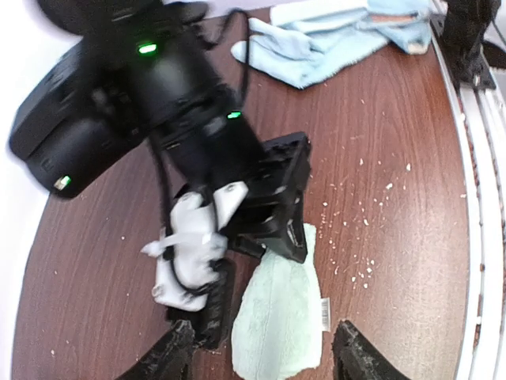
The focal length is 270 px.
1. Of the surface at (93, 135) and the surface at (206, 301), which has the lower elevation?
the surface at (206, 301)
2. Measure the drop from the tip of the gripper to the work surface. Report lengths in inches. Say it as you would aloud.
six inches
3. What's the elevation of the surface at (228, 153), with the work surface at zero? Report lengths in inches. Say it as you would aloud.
six inches
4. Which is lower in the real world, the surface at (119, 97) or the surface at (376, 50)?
the surface at (376, 50)
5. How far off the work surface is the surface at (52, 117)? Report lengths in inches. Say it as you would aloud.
eight inches
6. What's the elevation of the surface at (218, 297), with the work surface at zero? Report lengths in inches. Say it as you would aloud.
five inches
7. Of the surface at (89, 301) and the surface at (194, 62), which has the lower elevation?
the surface at (89, 301)
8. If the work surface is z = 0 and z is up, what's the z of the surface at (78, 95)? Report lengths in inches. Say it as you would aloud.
eight inches
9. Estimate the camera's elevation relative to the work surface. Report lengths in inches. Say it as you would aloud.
ten inches
